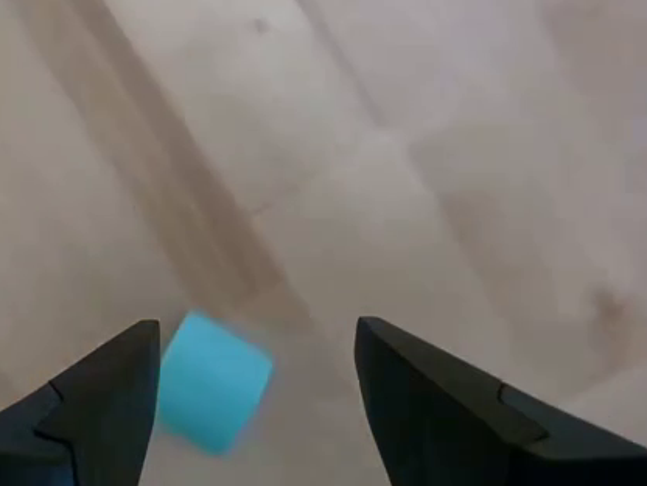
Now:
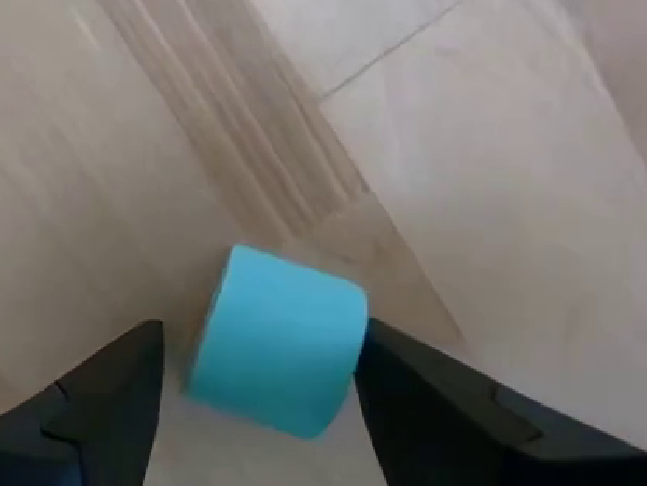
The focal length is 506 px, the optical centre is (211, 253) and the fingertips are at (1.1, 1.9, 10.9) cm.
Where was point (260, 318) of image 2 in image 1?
[198, 361]
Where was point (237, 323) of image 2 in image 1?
[182, 363]
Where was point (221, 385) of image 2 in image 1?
[171, 405]
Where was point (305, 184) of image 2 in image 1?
[239, 269]
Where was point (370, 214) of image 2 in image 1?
[285, 293]
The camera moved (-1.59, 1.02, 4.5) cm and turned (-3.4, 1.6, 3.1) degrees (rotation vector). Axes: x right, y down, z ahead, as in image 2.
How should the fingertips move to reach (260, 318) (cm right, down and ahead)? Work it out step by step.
Same point in image 1: (198, 361)
Lens distortion: small
Corrected for the turn = (198, 361) rotated by (3.4, -1.6, -3.1) degrees = (189, 331)
Parallax in x = 189 - 260 = -71 px
Pixels from centre = 189 - 211 = -22 px
Depth = (focal length × move right - pixels from centre × move ahead) / parallax = (506 × (-1.59) - (-22) × 4.5) / (-71) = (-804.54 - (-99)) / (-71) = -705.54 / (-71) = 9.9 cm
Right of the camera = (x - centre x) × depth / focal length = (260 - 211) × 9.9 / 506 = 1.0 cm
Down from the camera = (y - centre y) × depth / focal length = (318 - 253) × 9.9 / 506 = 1.3 cm
Offset = (right, down, depth) - fingertips = (1.0, 1.3, 9.9) - (1.1, 1.9, 10.9) = (-0.1, -0.6, -1.0) cm
Would closing now pinch that exact spot? yes
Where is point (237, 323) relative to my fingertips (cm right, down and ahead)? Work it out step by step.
Same point in image 1: (182, 363)
Lens distortion: small
Corrected for the turn = (182, 363) rotated by (3.4, -1.6, -3.1) degrees = (173, 334)
Parallax in x = 173 - 237 = -64 px
Pixels from centre = 173 - 211 = -38 px
Depth = (focal length × move right - pixels from centre × move ahead) / parallax = (506 × (-1.59) - (-38) × 4.5) / (-64) = (-804.54 - (-171)) / (-64) = -633.54 / (-64) = 9.9 cm
Right of the camera = (x - centre x) × depth / focal length = (237 - 211) × 9.9 / 506 = 0.5 cm
Down from the camera = (y - centre y) × depth / focal length = (323 - 253) × 9.9 / 506 = 1.4 cm
Offset = (right, down, depth) - fingertips = (0.5, 1.4, 9.9) - (1.1, 1.9, 10.9) = (-0.6, -0.5, -1.0) cm
Would closing now pinch that exact spot? yes
